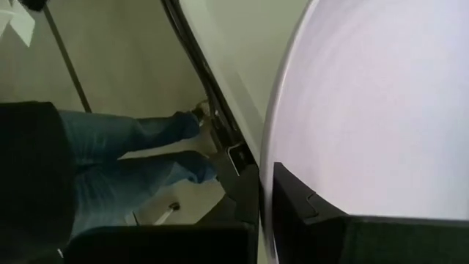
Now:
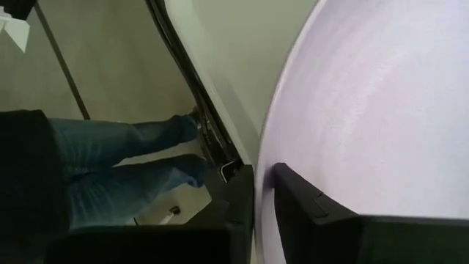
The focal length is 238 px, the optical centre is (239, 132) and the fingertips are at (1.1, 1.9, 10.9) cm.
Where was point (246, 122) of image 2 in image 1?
[253, 110]
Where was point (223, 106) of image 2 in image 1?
[232, 95]
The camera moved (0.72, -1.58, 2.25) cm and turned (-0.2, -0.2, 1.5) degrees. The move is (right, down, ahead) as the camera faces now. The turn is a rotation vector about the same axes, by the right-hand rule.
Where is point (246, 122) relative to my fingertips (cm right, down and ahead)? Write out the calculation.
Match in image 1: (253, 110)
Lens distortion: small
Corrected for the turn = (253, 110) rotated by (0.2, 0.2, -1.5) degrees = (253, 109)
Shift in y = 109 - 122 = -13 px
Pixels from centre = 109 - 132 = -23 px
Depth = (focal length × move down - pixels from centre × move ahead) / shift = (238 × (-1.58) - (-23) × 2.25) / (-13) = (-376.04 - (-51.75)) / (-13) = -324.29 / (-13) = 24.9 cm
Right of the camera = (x - centre x) × depth / focal length = (246 - 239) × 24.9 / 238 = 0.7 cm
Down from the camera = (y - centre y) × depth / focal length = (122 - 132) × 24.9 / 238 = -1.0 cm
From the fingertips = (right, down, depth) - fingertips = (0.7, -1.0, 24.9) - (1.1, 1.9, 10.9) = (-0.4, -2.9, 14.0) cm
If I closed now, would that point be between the fingertips? no
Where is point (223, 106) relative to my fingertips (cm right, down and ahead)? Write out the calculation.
Match in image 1: (232, 95)
Lens distortion: small
Corrected for the turn = (232, 95) rotated by (0.2, 0.2, -1.5) degrees = (232, 94)
Shift in y = 94 - 106 = -12 px
Pixels from centre = 94 - 132 = -38 px
Depth = (focal length × move down - pixels from centre × move ahead) / shift = (238 × (-1.58) - (-38) × 2.25) / (-12) = (-376.04 - (-85.5)) / (-12) = -290.54 / (-12) = 24.2 cm
Right of the camera = (x - centre x) × depth / focal length = (223 - 239) × 24.2 / 238 = -1.6 cm
Down from the camera = (y - centre y) × depth / focal length = (106 - 132) × 24.2 / 238 = -2.6 cm
From the fingertips = (right, down, depth) - fingertips = (-1.6, -2.6, 24.2) - (1.1, 1.9, 10.9) = (-2.7, -4.5, 13.3) cm
If I closed now, would that point be between the fingertips? no
